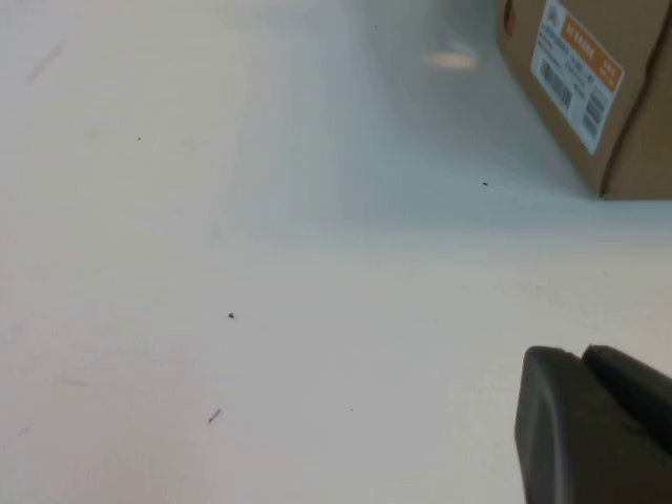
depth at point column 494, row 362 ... 27.0 centimetres
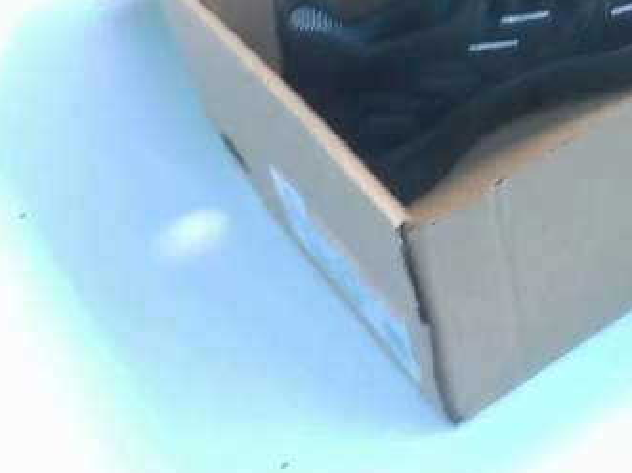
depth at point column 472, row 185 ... 54.9 centimetres
